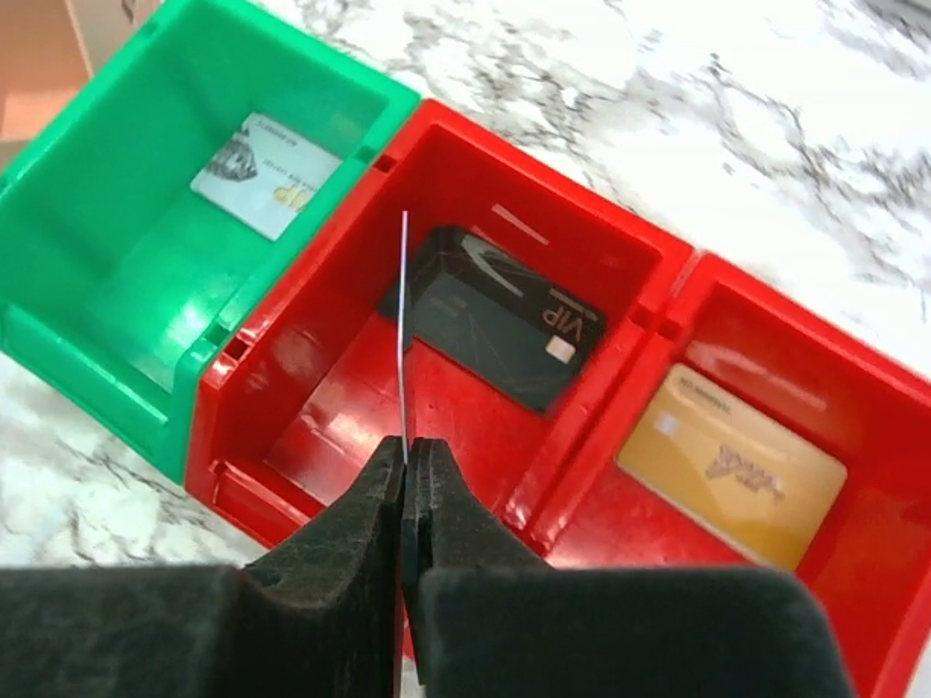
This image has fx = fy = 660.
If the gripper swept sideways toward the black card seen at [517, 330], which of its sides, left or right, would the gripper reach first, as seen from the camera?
left

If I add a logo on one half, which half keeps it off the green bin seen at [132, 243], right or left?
right

